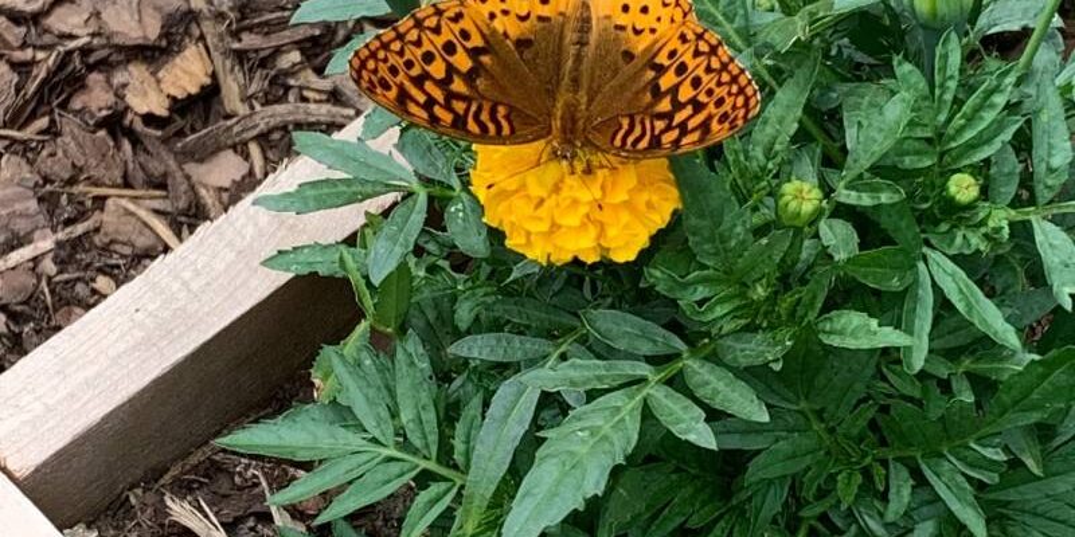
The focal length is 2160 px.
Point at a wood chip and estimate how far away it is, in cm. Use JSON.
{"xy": [219, 169], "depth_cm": 67.5}
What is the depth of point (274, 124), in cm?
68.0
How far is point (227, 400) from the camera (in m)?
0.627
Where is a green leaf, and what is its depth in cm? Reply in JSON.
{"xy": [294, 441], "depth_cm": 49.1}
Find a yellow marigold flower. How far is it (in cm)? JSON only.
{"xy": [573, 203], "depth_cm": 44.3}
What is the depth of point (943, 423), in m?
0.478
